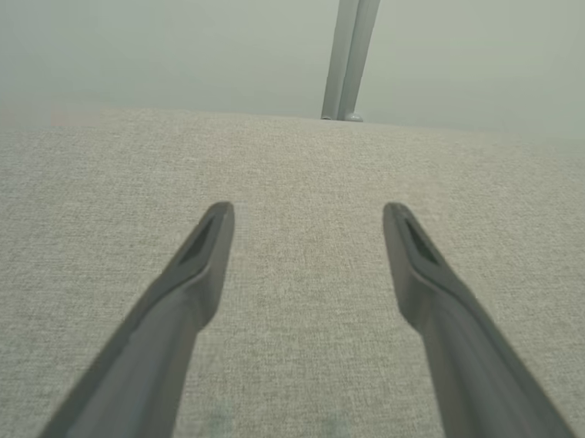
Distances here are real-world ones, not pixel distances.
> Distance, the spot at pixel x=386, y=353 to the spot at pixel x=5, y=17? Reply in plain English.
approx 737 mm
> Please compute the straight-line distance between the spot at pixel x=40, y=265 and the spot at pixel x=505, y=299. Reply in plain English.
It comes to 263 mm.
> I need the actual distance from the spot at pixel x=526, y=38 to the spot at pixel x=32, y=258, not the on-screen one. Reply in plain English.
Around 821 mm.
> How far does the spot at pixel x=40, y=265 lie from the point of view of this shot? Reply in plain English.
Somewhere near 204 mm.
